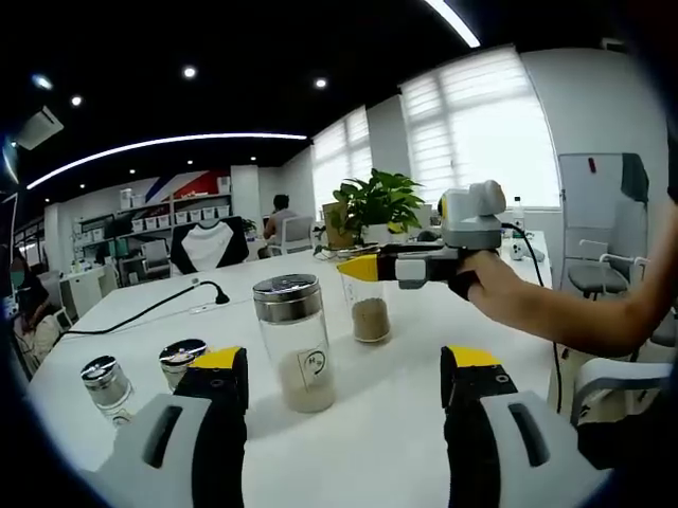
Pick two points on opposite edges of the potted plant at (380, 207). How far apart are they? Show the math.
Physical span: about 34.0 cm
Edge pixels: (339, 202), (413, 212)
Span in the image = sqrt((413 - 339)^2 + (212 - 202)^2) = 75 px
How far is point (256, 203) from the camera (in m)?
4.719
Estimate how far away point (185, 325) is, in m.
0.340
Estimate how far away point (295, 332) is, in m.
0.151
